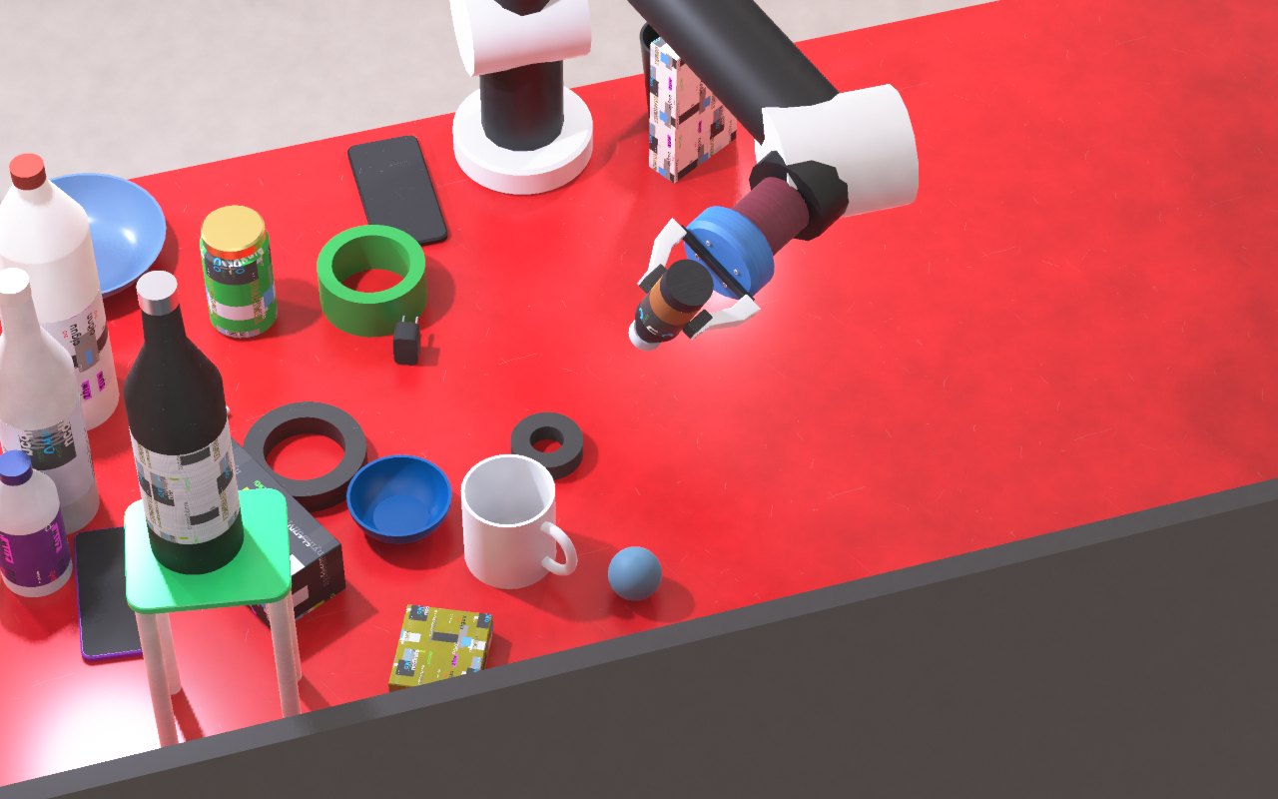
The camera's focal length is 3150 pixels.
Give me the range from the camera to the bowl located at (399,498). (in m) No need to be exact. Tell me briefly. I'd estimate 2.9 metres.
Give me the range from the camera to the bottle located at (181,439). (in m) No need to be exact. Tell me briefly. I'd estimate 2.4 metres.
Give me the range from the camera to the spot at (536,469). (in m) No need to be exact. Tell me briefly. I'd estimate 2.8 metres.
